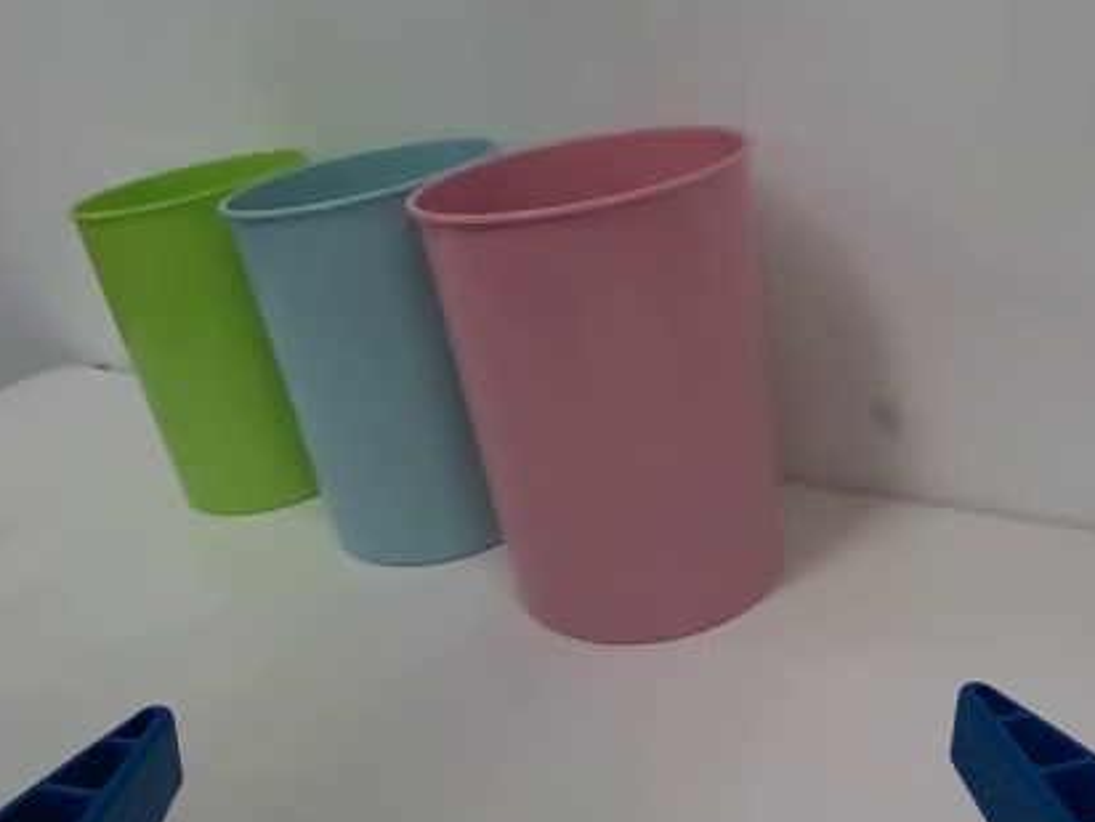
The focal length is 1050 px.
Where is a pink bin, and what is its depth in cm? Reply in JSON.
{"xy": [609, 349], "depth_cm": 45.4}
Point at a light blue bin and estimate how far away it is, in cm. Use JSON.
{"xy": [346, 301], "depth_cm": 55.4}
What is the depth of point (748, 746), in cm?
44.2
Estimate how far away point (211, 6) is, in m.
0.76
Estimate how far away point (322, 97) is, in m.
0.73
